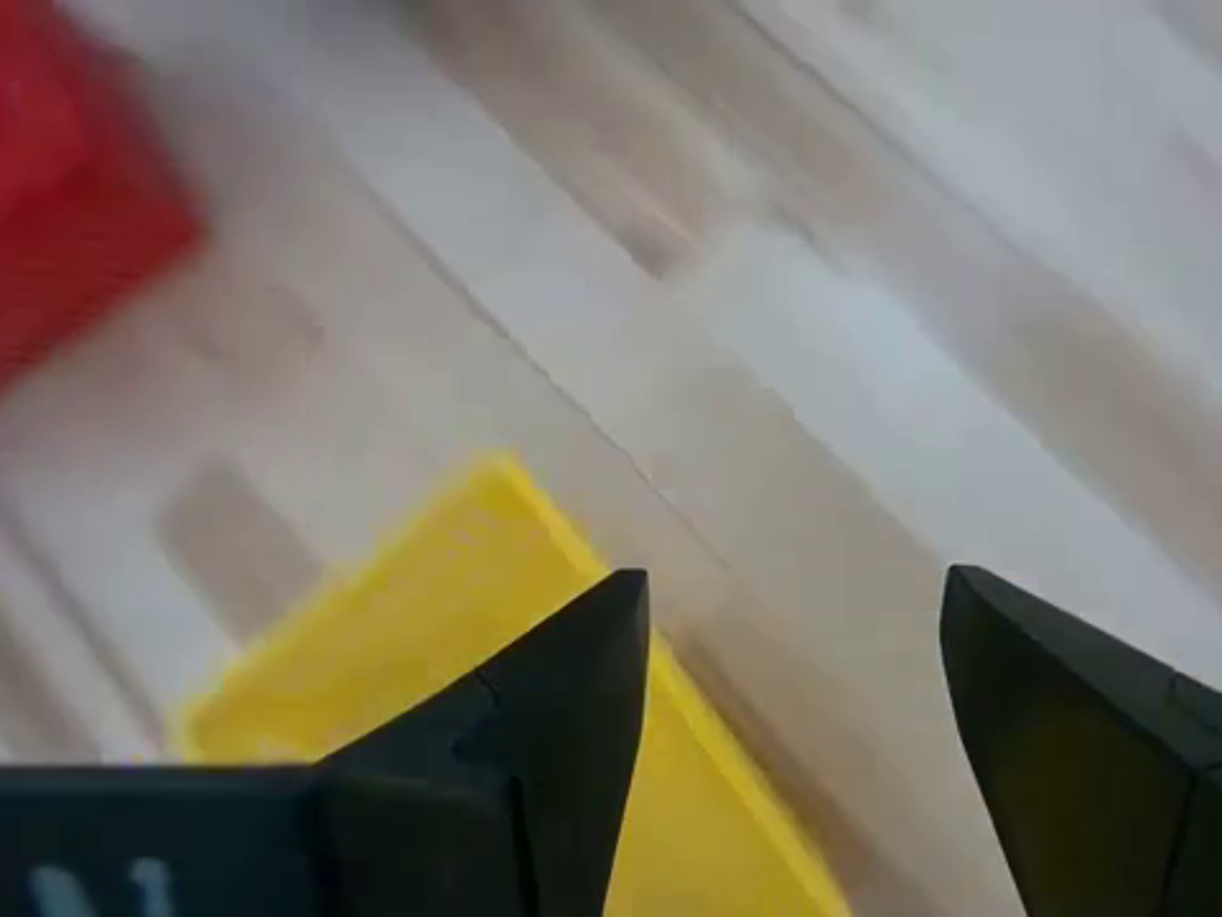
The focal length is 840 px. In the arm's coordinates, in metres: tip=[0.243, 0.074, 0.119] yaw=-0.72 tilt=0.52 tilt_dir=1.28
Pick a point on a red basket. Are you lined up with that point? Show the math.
Red basket: at (47, 217)
Where the gripper would land: (863, 576)
Error right in the image ≈ -0.213 m
Error up in the image ≈ 0.098 m
Image right, in the arm's axes = (cos(yaw), sin(yaw)) = (cos(-0.72), sin(-0.72)) = (0.752, -0.659)
Image up, in the arm's axes = (-sin(yaw), cos(yaw)) = (0.659, 0.752)
Move = error right × image right + error up × image up = -0.213 × (0.752, -0.659) + 0.098 × (0.659, 0.752) = (-0.096, 0.214) m
New position = tip + move = (0.243, 0.074) + (-0.096, 0.214) = (0.147, 0.288) m
Length of the move = √((-0.096)² + 0.214²) = 0.235 m
Lined up (within 0.02 m)? 0.235 ≥ 0.02, so no
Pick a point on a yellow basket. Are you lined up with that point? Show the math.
Yellow basket: at (490, 561)
Where the gripper would land: (863, 576)
Error right in the image ≈ -0.101 m
Error up in the image ≈ 0.004 m
Image right, in the arm's axes = (cos(yaw), sin(yaw)) = (cos(-0.72), sin(-0.72)) = (0.752, -0.659)
Image up, in the arm's axes = (-sin(yaw), cos(yaw)) = (0.659, 0.752)
Move = error right × image right + error up × image up = -0.101 × (0.752, -0.659) + 0.004 × (0.659, 0.752) = (-0.073, 0.070) m
New position = tip + move = (0.243, 0.074) + (-0.073, 0.070) = (0.170, 0.144) m
Length of the move = √((-0.073)² + 0.070²) = 0.101 m
Lined up (within 0.02 m)? 0.101 ≥ 0.02, so no
